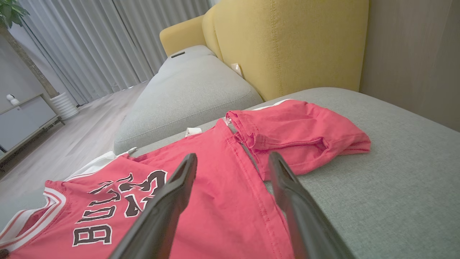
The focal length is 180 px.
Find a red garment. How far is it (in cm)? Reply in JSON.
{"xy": [296, 128], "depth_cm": 24.1}
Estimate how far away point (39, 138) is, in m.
2.33
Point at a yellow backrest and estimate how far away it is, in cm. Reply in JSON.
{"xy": [293, 40], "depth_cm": 46.3}
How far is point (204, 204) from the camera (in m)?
0.21
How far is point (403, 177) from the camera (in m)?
0.18
